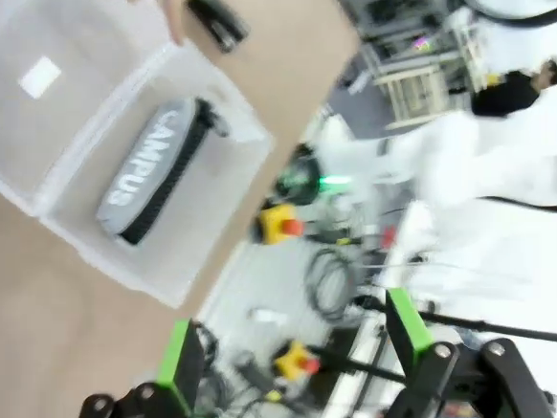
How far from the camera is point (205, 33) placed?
0.51m

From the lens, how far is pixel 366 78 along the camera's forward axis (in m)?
2.46

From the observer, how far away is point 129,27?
0.41 m

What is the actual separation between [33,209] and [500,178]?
2.619 ft

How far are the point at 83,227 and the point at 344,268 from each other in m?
0.80

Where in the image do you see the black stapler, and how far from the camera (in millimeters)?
(215, 20), 489 millimeters

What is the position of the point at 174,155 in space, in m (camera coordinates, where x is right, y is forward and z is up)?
(-0.122, 0.394, 0.063)

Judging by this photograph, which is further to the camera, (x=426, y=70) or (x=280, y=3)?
(x=426, y=70)

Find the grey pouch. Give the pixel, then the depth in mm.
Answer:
[151,173], 404 mm

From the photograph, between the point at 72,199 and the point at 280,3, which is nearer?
the point at 72,199

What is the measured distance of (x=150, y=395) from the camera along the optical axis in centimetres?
9.0

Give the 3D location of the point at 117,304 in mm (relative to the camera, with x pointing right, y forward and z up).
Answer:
(-224, 435, -133)

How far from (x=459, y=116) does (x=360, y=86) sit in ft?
6.03

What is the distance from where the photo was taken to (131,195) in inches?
15.44

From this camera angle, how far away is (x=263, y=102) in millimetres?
608

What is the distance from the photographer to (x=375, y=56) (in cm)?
260.6

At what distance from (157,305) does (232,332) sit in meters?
0.31

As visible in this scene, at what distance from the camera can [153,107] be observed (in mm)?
460

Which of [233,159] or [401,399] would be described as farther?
[233,159]
